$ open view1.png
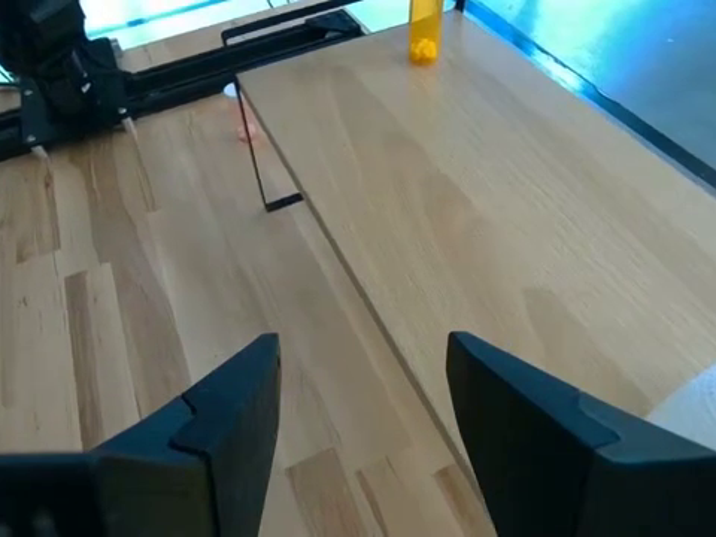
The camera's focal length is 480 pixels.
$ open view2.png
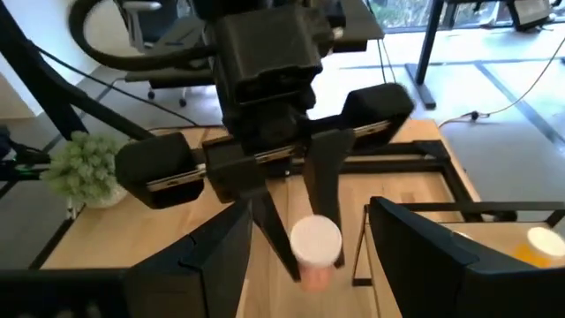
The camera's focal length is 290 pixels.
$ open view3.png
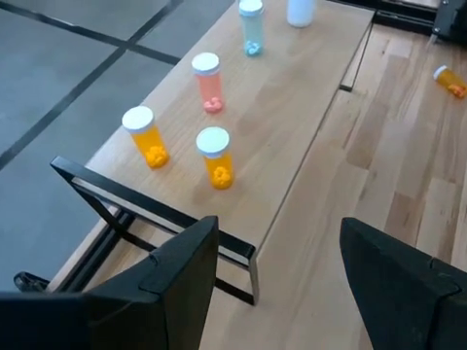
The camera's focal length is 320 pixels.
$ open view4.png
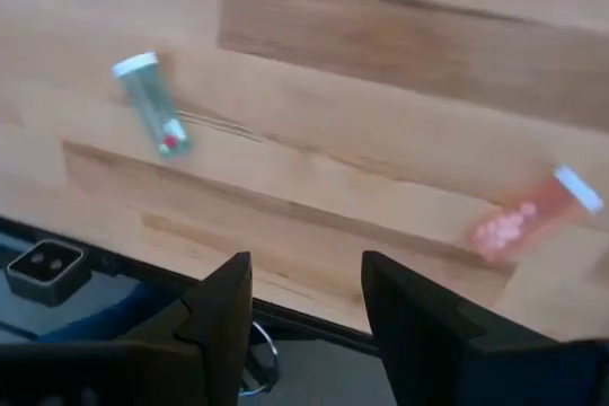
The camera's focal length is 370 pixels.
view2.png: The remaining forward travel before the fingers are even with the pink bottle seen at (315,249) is 0.04 meters.
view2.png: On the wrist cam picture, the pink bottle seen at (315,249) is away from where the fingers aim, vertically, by 0.05 meters down.
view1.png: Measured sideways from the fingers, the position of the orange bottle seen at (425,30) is 0.06 meters to the right.
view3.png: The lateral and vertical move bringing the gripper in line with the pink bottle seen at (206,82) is 0.06 meters to the left and 0.04 meters up.
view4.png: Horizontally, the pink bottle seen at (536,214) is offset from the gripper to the right.
